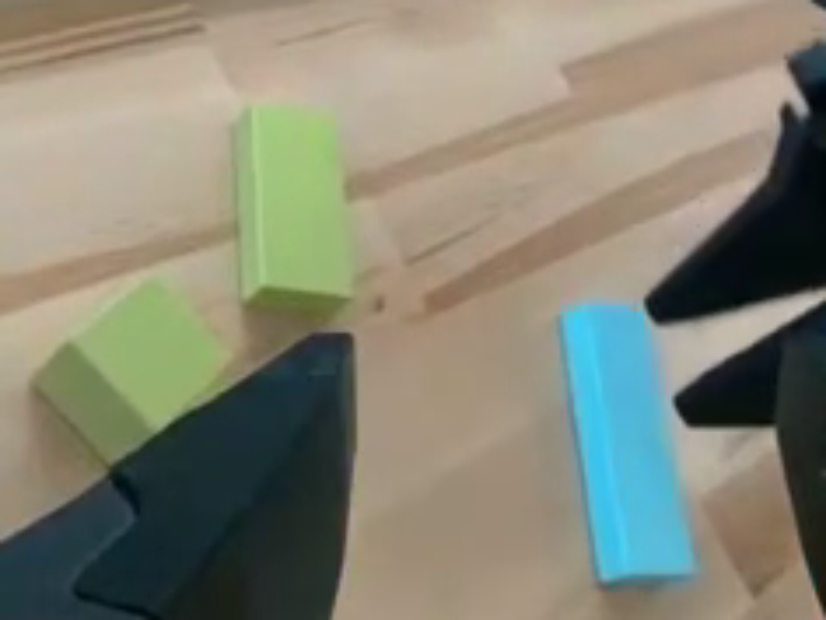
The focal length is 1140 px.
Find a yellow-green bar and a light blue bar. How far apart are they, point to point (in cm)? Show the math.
Yellow-green bar: at (292, 215), depth ≈ 32.8 cm
Light blue bar: at (635, 506), depth ≈ 35.3 cm
Gap across the image ≈ 13.7 cm
Depth gap = 35.3 - 32.8 = 2.5 cm
Straight-line distance = √(gap across the image² + depth gap²) = √(13.7² + 2.5²) = 13.9 cm
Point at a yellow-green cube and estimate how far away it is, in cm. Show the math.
Position in the image: (131, 373)
Opposite edges: (71, 422), (197, 316)
Apparent size = √((197 - 71)² + (422 - 316)²) = 165 px
True size ≈ 3.9 cm
Distance = focal length × true size / apparent size = 1140 × 3.9 / 165 = 26.9 cm
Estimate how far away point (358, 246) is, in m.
0.353
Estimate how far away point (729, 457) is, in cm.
40.7
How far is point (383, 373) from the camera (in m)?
0.337
